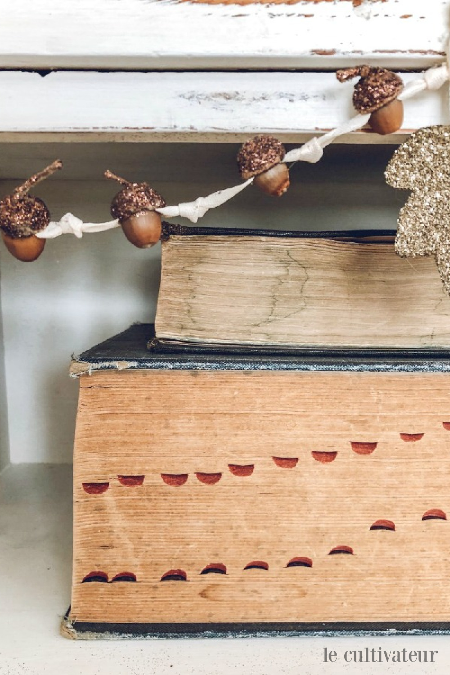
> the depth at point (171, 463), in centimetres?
Approximately 36.5 cm.
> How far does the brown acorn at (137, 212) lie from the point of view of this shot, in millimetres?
Looks like 346 mm.
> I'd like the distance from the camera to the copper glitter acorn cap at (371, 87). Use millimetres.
Approximately 326 mm.
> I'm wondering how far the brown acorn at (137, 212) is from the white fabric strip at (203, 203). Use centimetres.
Roughly 2.6 cm.
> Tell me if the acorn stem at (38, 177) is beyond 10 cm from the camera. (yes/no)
Yes.
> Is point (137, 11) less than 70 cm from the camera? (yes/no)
Yes.
